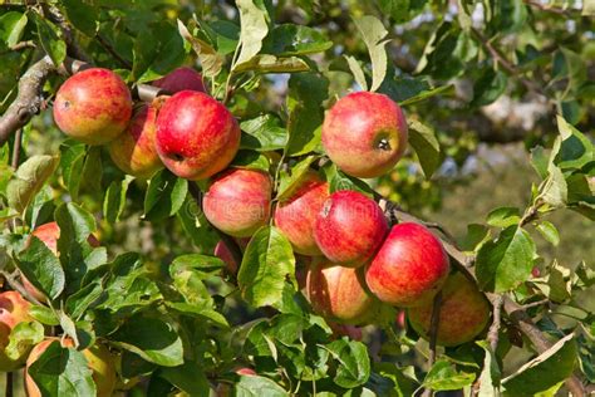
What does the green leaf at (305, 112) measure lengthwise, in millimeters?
around 72 mm

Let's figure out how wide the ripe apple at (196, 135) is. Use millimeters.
around 75 mm

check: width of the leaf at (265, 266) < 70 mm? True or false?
true

